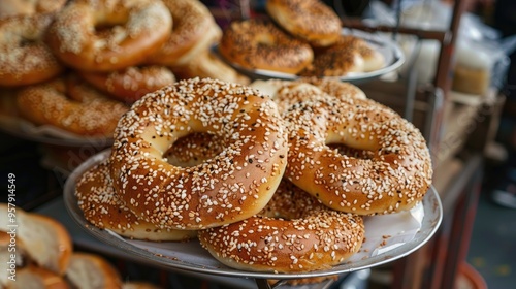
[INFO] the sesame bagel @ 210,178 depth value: 20.1 inches
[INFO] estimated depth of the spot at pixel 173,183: 20.2 inches
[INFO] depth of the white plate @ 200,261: 20.7 inches
